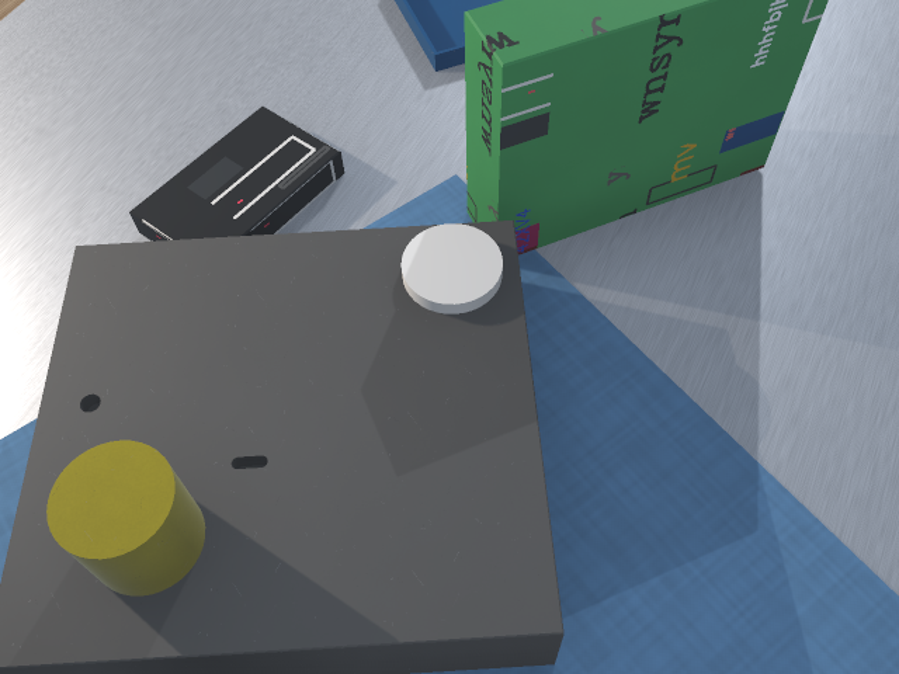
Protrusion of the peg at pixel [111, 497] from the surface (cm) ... 3.7 cm
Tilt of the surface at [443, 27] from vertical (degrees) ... 90°
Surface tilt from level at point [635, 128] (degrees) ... 90°
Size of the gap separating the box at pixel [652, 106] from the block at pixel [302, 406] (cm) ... 0.9 cm
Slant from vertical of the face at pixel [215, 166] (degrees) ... 90°
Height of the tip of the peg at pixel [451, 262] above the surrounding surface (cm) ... 0.7 cm
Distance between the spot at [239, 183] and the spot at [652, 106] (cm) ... 19.6 cm
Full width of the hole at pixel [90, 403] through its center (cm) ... 0.8 cm
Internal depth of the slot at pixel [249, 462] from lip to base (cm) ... 0.8 cm
